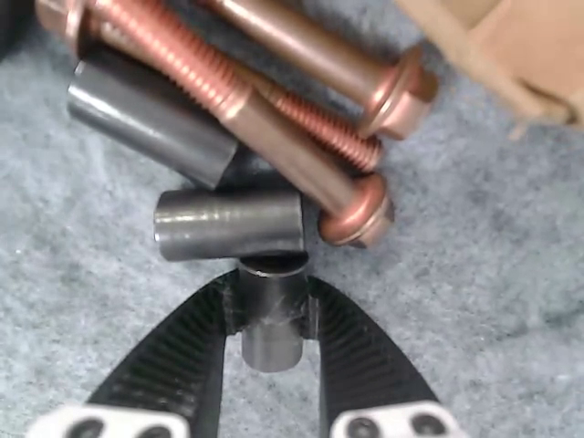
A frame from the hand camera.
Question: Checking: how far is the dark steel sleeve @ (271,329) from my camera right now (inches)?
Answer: Approx. 4.4 inches.

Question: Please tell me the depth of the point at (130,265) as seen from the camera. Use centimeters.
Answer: Approx. 12.0 centimeters.

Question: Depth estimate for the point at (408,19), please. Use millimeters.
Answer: Approx. 92 millimeters.

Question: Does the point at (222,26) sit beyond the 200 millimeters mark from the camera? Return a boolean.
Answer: False

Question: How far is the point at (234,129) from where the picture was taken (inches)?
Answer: Approx. 3.3 inches.

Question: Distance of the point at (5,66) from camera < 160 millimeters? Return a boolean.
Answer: True

